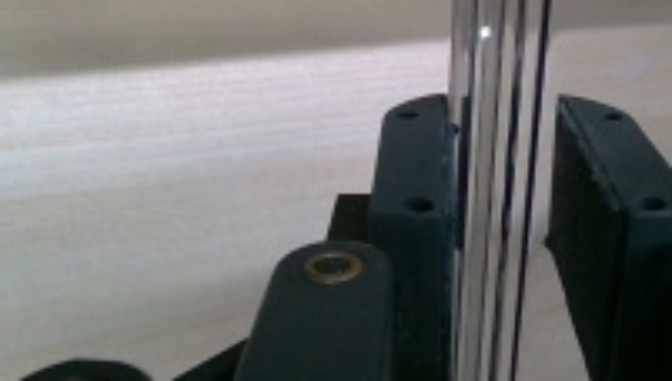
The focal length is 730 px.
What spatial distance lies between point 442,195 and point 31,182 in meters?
0.108

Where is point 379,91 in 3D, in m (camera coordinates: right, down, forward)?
(0.012, -0.026, 0.191)

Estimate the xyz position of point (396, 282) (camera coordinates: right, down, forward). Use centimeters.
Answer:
(0.7, 1.0, 8.0)

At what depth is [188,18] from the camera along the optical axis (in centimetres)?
18.1

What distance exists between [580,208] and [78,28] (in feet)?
0.415

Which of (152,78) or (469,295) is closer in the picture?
(469,295)

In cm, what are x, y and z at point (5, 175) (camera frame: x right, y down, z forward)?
(-6.6, -0.3, 15.9)

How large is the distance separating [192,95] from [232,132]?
0.013m

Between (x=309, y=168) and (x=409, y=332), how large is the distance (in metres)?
0.099

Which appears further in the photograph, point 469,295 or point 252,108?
point 252,108

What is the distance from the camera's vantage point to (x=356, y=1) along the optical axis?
19.7 cm

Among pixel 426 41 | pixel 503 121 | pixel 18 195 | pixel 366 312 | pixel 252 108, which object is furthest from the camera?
pixel 426 41

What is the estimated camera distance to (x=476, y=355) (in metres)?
0.099

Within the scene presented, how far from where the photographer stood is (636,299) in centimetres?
7.7

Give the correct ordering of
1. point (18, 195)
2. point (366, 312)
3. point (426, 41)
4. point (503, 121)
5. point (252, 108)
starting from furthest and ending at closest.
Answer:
point (426, 41) → point (252, 108) → point (18, 195) → point (503, 121) → point (366, 312)

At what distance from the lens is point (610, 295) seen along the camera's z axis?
7.9 cm

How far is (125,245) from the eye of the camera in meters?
0.161

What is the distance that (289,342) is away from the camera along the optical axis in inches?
2.58

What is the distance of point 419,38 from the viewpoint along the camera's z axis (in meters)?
0.200

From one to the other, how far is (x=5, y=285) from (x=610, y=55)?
0.179m

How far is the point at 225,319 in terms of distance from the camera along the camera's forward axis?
0.162 metres
